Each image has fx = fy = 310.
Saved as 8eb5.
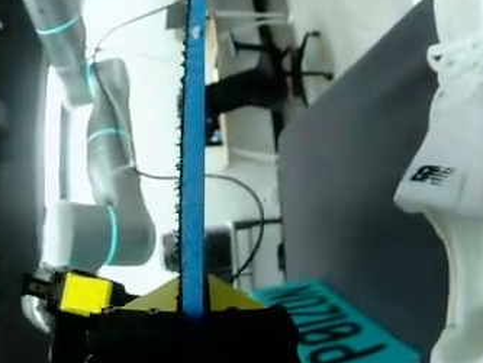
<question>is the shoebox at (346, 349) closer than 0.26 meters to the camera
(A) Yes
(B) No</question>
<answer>(B) No</answer>
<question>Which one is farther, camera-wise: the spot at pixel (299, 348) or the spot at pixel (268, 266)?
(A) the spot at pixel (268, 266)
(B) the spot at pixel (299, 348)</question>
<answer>(A) the spot at pixel (268, 266)</answer>
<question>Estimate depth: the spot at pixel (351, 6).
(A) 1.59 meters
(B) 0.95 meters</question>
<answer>(A) 1.59 meters</answer>
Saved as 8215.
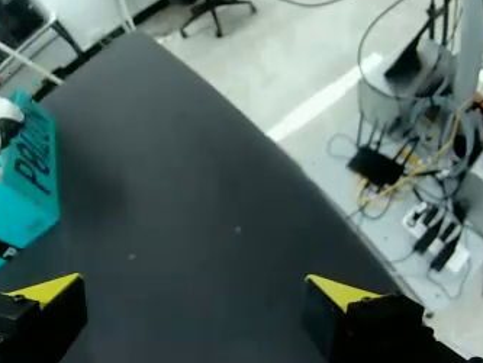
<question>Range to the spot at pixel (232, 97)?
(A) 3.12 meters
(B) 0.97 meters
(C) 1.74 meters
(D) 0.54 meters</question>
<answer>(C) 1.74 meters</answer>
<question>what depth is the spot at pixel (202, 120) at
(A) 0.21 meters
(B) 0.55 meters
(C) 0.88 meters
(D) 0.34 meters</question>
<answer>(B) 0.55 meters</answer>
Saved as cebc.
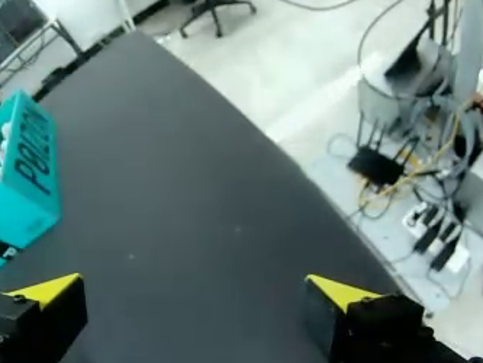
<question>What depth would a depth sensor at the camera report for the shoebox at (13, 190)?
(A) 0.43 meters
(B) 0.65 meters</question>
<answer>(A) 0.43 meters</answer>
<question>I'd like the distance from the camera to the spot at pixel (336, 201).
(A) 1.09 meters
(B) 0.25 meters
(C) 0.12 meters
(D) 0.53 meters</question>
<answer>(A) 1.09 meters</answer>
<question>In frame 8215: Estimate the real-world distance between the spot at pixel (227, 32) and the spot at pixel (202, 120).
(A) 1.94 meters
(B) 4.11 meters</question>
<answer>(A) 1.94 meters</answer>
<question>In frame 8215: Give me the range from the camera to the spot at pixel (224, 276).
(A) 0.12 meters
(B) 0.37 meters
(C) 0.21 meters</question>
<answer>(B) 0.37 meters</answer>
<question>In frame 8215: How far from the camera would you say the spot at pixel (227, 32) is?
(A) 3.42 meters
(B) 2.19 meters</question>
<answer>(B) 2.19 meters</answer>
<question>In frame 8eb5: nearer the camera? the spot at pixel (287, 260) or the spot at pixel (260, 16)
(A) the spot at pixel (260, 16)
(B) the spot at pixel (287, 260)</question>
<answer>(B) the spot at pixel (287, 260)</answer>
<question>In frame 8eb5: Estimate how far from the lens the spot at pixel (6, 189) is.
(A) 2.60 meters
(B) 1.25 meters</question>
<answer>(A) 2.60 meters</answer>
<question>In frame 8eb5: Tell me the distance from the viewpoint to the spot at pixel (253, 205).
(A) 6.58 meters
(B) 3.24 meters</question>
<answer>(B) 3.24 meters</answer>
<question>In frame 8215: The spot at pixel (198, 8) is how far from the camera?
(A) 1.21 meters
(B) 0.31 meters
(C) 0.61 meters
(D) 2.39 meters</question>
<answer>(D) 2.39 meters</answer>
